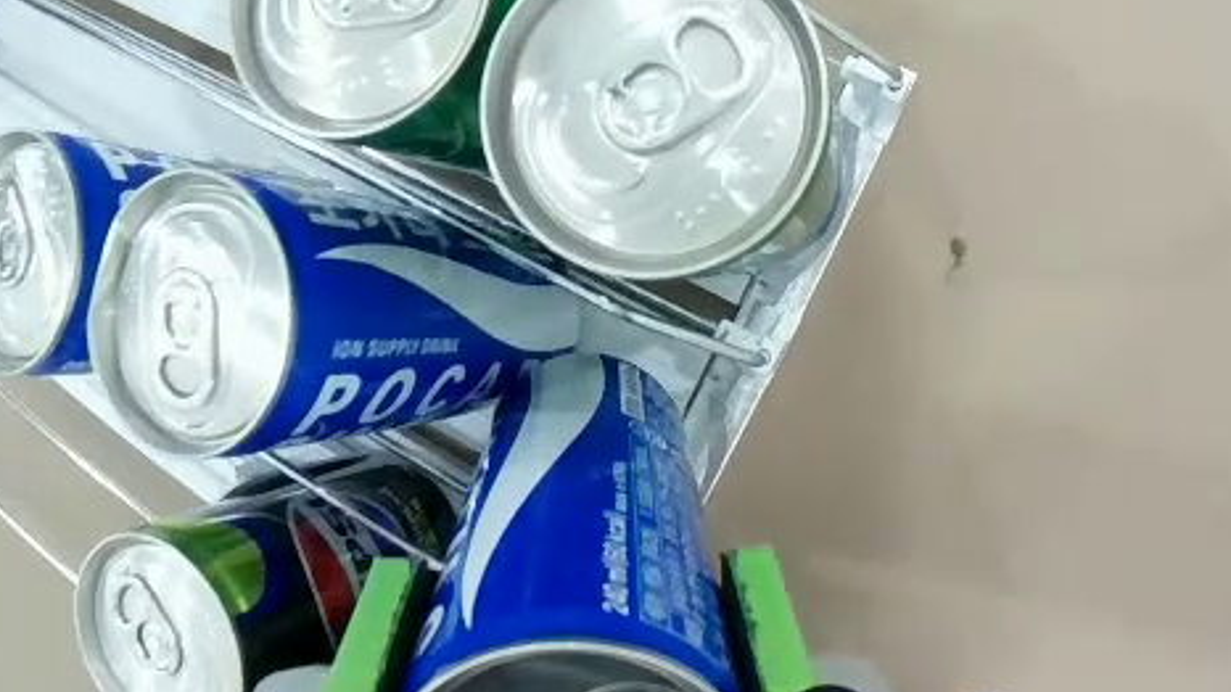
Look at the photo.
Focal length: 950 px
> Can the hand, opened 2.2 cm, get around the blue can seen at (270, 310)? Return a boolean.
false
